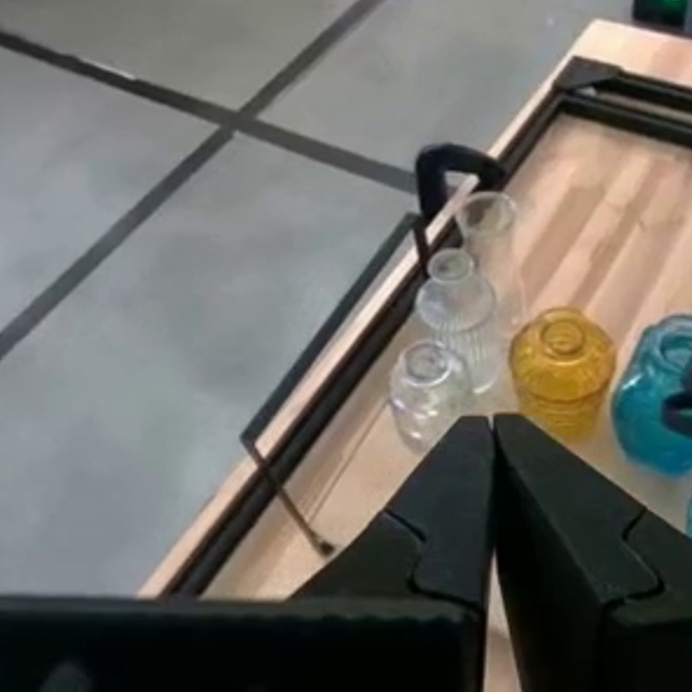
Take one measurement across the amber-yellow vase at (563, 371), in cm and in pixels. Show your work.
Real size ~ 7.4 cm
Edges: (515, 336), (604, 400)
Size in pixels = sqrt((604 - 515)**2 + (400 - 336)**2) = 110 px
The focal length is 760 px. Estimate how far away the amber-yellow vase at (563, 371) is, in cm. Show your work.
Depth = focal length * real size / size in pixels = 760 * 7.4 / 110 = 51.1 cm
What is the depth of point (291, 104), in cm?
236.9
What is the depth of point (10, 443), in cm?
169.7
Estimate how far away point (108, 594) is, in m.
1.460
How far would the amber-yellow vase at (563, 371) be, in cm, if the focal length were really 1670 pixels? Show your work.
Depth = focal length * real size / size in pixels = 1670 * 7.4 / 110 = 112.3 cm
